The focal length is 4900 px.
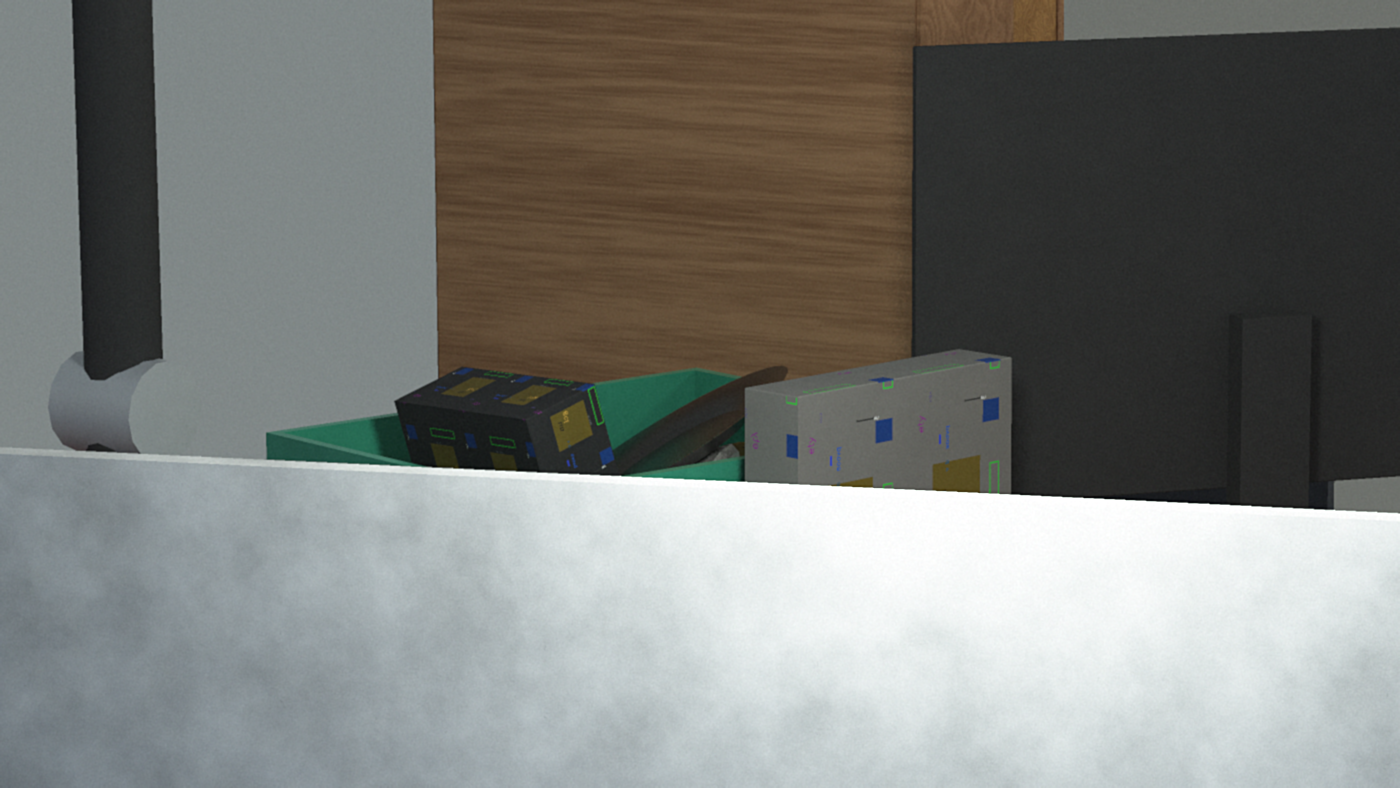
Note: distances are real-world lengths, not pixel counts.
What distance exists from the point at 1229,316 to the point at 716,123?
1.575ft

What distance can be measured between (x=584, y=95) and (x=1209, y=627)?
1.201 meters

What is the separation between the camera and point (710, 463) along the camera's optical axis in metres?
3.356

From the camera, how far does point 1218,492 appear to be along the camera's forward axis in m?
4.818

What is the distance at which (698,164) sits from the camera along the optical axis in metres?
3.879

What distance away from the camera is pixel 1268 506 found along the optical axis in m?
3.621

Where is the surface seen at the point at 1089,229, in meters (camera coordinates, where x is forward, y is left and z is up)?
(3.570, -0.284, 0.120)

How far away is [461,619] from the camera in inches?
116.69

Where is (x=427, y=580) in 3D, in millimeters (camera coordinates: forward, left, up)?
(2965, 165, -113)

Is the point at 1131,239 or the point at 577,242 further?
the point at 577,242

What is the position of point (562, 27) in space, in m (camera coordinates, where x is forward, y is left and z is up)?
(3.916, 0.110, 0.293)

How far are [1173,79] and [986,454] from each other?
333 mm

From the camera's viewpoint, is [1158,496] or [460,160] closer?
[460,160]

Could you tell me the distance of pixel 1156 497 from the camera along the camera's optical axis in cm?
483.5

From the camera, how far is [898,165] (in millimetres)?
3797

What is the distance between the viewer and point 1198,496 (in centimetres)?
482.4

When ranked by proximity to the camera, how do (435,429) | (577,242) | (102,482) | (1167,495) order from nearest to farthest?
(102,482) → (435,429) → (577,242) → (1167,495)

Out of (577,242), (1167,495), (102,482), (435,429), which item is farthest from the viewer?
(1167,495)

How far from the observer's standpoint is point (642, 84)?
12.764 feet

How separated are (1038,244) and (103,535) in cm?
84.3

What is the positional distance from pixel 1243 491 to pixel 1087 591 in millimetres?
775

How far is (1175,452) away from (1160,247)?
154mm
